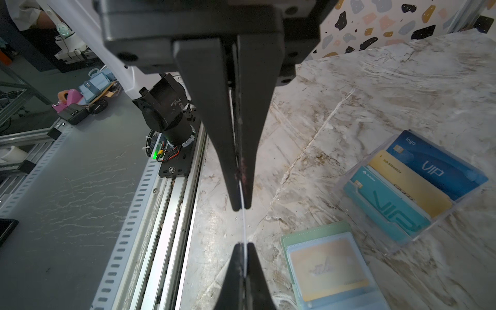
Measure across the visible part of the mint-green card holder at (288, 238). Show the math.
Actual size ≈ 10.1 cm
Edges: (291, 283), (366, 265)
Size in the image = √((366 − 291)² + (283 − 265)²) = 77 px
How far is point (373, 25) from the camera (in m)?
0.509
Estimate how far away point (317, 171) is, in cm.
32.2
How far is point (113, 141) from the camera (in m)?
0.487
